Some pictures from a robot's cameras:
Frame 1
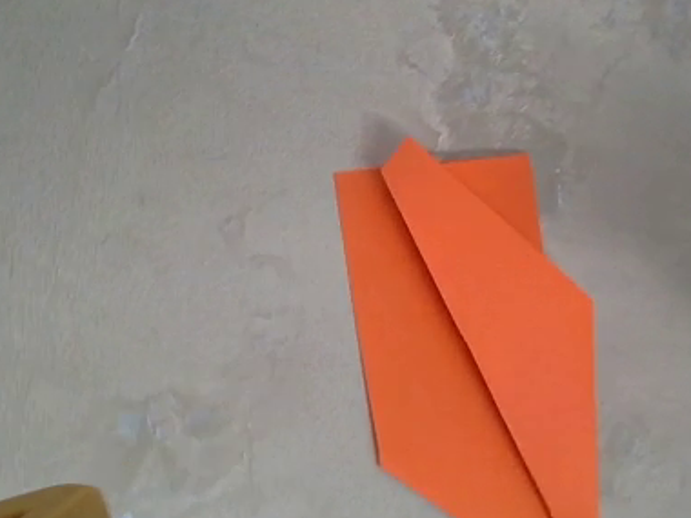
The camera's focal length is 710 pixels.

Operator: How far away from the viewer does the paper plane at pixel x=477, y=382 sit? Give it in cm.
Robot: 26.7
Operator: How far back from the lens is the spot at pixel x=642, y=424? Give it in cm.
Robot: 33.0
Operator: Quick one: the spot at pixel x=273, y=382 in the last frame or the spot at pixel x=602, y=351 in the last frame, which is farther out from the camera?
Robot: spot at pixel x=602, y=351 in the last frame
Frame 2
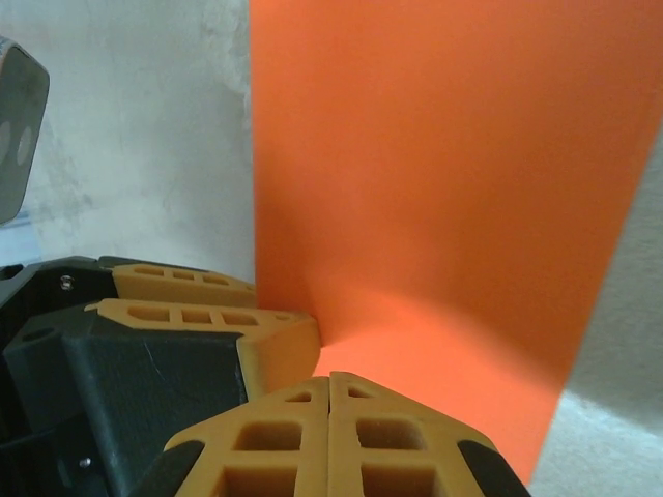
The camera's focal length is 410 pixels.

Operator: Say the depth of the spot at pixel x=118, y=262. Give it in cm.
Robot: 15.0
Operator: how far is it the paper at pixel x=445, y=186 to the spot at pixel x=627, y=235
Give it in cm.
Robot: 3.7
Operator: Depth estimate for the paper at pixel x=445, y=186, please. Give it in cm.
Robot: 9.5
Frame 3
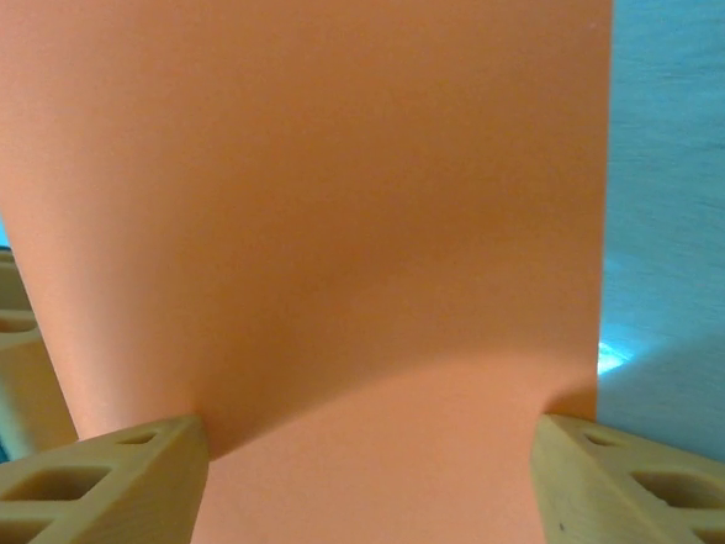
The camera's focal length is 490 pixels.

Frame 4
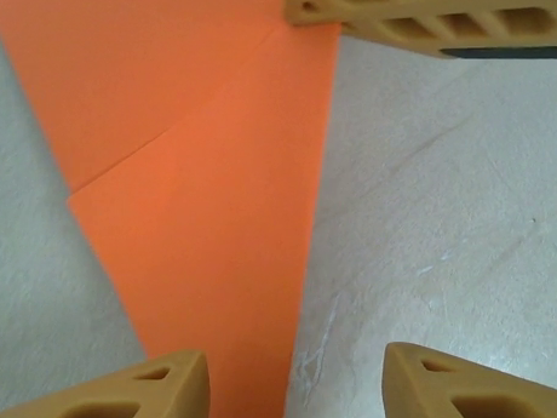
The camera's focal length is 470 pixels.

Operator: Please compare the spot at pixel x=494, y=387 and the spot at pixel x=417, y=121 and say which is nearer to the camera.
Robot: spot at pixel x=494, y=387
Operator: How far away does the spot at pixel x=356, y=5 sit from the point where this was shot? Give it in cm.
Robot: 8.5
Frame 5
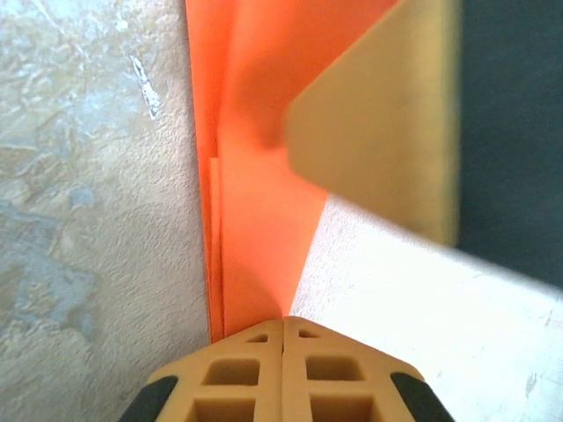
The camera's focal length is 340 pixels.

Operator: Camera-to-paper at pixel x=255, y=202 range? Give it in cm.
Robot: 8.4
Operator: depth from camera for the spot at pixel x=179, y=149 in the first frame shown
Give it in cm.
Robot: 20.6
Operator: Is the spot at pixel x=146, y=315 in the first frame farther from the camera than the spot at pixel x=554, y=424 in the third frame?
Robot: yes
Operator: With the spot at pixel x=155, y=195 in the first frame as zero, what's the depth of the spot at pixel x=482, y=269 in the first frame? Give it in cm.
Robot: 5.3
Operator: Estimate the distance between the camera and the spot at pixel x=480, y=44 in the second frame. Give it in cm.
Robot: 8.1
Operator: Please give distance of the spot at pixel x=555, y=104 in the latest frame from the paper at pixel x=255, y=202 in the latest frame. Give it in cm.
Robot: 5.9
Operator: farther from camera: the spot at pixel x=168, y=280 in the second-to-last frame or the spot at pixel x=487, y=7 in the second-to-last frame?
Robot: spot at pixel x=168, y=280 in the second-to-last frame
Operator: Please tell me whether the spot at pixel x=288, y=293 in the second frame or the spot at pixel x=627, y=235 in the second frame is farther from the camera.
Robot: spot at pixel x=288, y=293 in the second frame
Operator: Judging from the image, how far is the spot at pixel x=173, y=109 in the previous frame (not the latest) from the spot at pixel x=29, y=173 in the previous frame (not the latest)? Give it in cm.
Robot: 4.8
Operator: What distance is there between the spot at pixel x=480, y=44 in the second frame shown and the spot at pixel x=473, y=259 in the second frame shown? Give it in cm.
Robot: 4.6
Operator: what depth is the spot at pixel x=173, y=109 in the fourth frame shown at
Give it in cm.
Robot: 13.7
